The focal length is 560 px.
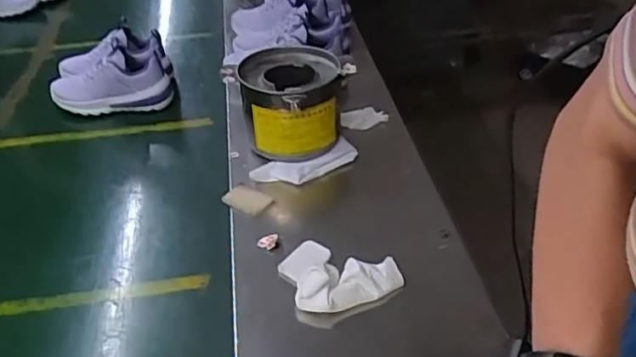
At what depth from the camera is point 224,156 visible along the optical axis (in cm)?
82.4

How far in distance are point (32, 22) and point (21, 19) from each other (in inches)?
0.95

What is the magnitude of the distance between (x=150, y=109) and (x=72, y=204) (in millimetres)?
231

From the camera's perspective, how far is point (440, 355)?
1.961 feet

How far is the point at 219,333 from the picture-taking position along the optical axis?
62.1 cm

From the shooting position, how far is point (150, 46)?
95.8cm

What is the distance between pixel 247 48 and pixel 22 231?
466 mm

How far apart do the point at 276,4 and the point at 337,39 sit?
213mm

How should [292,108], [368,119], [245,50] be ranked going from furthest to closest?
[245,50] > [368,119] > [292,108]

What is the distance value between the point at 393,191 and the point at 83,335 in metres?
0.410

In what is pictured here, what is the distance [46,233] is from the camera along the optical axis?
2.434ft

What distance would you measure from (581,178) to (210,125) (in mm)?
669

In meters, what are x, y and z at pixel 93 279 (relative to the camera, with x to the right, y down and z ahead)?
(-0.262, 0.118, 0.658)

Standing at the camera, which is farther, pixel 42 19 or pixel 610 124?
pixel 42 19

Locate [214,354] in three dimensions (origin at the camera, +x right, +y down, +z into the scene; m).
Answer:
(-0.110, 0.188, 0.599)

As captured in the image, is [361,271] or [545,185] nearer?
[545,185]

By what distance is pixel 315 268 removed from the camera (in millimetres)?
593

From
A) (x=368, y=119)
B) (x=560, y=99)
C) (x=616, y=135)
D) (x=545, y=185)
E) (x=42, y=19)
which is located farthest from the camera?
(x=560, y=99)

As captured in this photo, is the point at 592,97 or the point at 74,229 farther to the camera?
the point at 74,229

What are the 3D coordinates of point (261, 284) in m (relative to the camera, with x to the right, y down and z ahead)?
(-0.062, 0.116, 0.615)

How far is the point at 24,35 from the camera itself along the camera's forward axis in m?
1.276

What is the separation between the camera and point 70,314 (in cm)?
62.4

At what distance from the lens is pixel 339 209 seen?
0.728m
